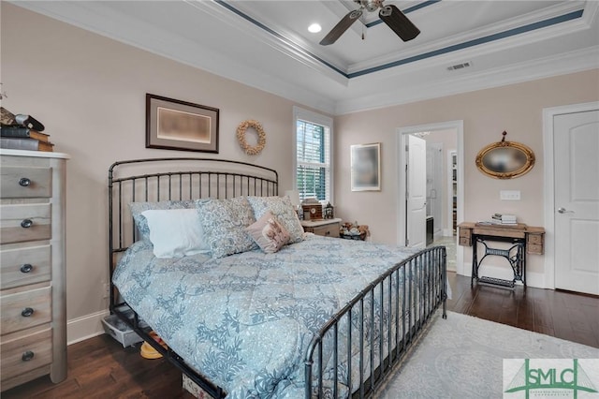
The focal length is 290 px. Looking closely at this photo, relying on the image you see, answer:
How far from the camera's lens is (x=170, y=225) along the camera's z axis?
2.31m

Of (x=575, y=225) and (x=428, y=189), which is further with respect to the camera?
(x=428, y=189)

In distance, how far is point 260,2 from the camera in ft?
9.18

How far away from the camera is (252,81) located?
12.4 feet

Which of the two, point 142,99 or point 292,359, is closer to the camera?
point 292,359

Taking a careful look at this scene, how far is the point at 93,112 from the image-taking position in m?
2.48

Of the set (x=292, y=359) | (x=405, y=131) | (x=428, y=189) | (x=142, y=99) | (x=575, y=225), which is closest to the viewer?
(x=292, y=359)

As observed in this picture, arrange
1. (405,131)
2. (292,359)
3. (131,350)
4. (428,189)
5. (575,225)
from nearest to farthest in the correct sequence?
(292,359)
(131,350)
(575,225)
(405,131)
(428,189)

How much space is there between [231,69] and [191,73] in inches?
21.3

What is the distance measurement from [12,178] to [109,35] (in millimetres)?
1595

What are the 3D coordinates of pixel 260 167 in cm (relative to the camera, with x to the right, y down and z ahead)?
(-52, -43, 392)

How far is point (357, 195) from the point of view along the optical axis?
17.0ft

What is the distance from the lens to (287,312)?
4.09ft

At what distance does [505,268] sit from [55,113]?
5125 millimetres

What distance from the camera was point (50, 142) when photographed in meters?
2.11

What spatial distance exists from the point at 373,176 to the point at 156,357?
156 inches

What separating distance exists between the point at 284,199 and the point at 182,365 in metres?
1.93

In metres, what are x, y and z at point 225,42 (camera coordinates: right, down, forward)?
(-0.78, -1.65, 3.08)

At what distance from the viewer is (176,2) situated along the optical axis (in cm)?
241

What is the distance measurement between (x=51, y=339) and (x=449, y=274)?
4386 millimetres

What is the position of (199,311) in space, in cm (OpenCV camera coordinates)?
(-49, 55, 145)

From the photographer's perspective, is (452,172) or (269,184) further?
(452,172)

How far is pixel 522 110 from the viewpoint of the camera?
147 inches
